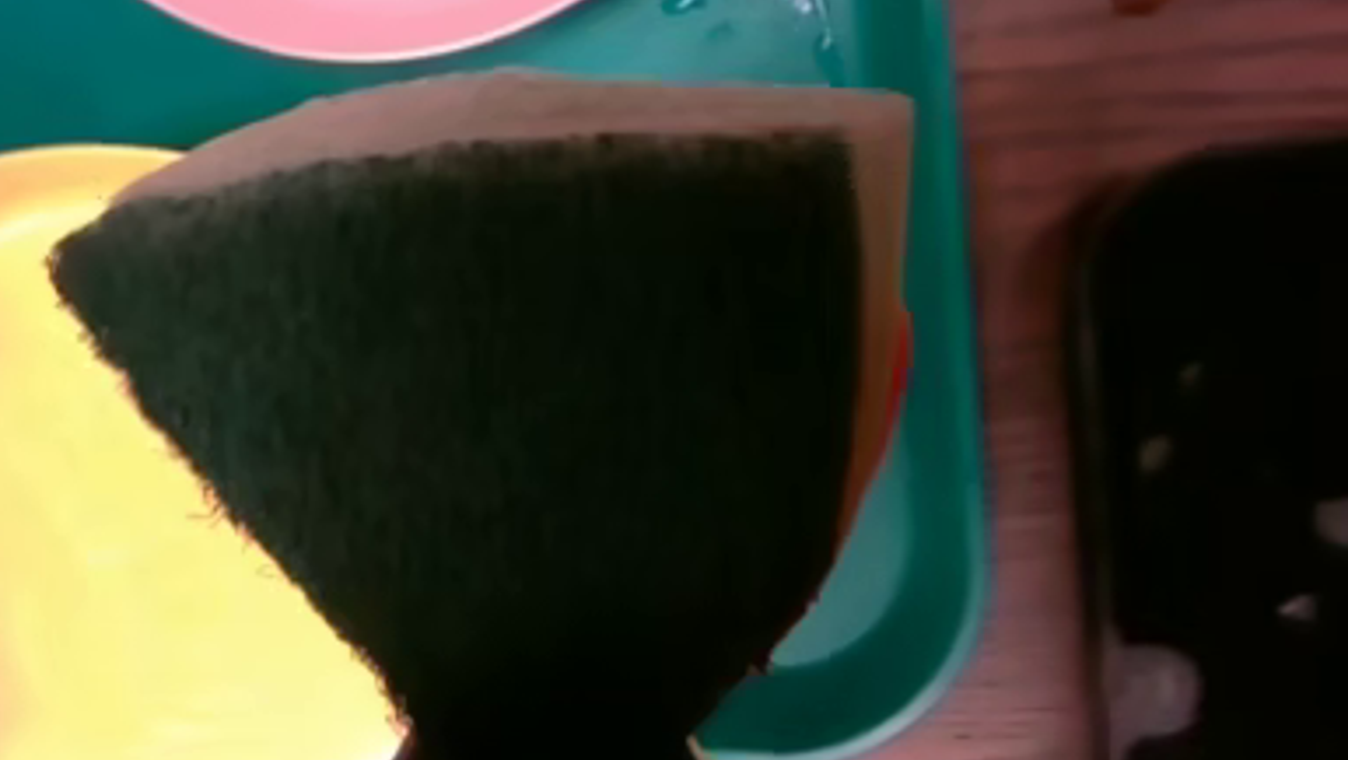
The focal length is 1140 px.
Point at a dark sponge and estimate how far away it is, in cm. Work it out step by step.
Position in the image: (484, 355)
Edge pixels: (454, 144), (464, 725)
Size in the image = sqrt((464 - 454)^2 + (725 - 144)^2) = 581 px
True size ≈ 3.3 cm
Distance from the camera = focal length * true size / size in the image = 1140 * 3.3 / 581 = 6.5 cm
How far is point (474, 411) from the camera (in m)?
0.06
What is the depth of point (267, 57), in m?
0.25
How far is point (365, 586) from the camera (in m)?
0.06
